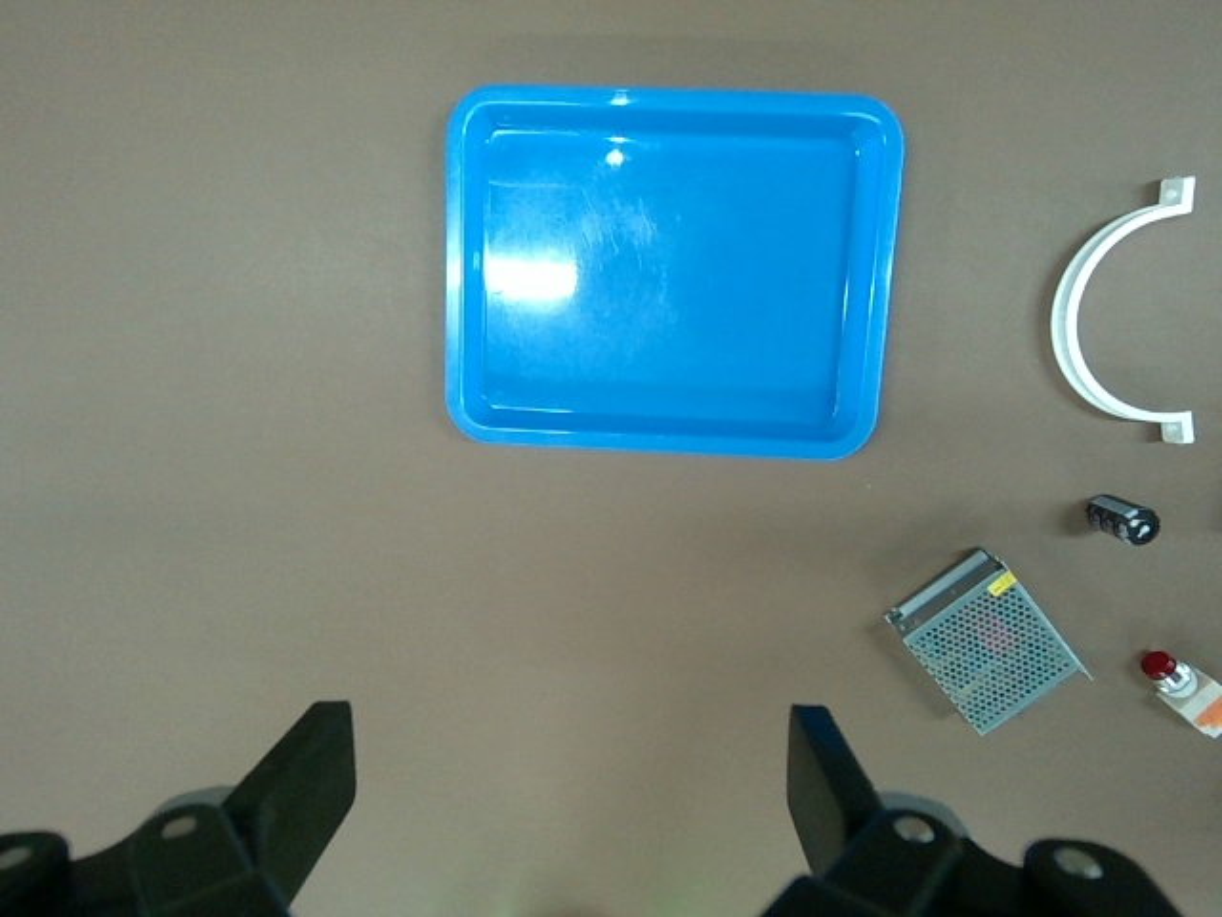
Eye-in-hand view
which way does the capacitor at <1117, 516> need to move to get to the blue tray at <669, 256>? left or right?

left

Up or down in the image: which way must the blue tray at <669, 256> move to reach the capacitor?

down

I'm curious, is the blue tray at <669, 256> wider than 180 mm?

yes

